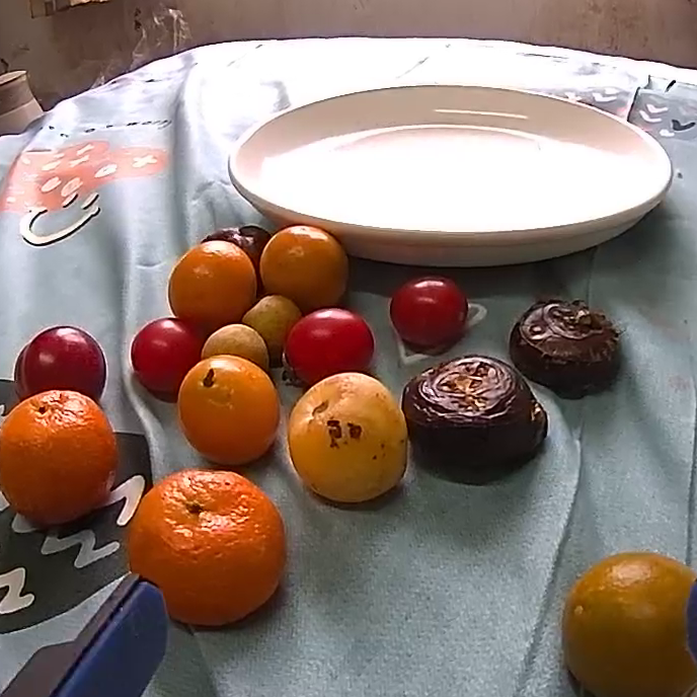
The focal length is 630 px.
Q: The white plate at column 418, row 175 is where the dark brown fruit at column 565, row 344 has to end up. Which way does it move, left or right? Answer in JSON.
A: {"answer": "left"}
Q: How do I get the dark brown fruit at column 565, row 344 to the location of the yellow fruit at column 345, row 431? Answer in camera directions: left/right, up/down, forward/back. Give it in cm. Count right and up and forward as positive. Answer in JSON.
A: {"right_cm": -7.3, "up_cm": -2.9, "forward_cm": -5.0}
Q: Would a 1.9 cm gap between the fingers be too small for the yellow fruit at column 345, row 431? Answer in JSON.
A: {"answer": true}
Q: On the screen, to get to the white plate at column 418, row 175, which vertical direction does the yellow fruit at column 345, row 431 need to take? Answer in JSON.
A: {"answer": "up"}
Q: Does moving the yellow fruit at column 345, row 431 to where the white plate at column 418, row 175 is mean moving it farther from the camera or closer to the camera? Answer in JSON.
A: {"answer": "farther"}
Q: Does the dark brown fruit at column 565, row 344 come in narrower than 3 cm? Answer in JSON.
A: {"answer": false}
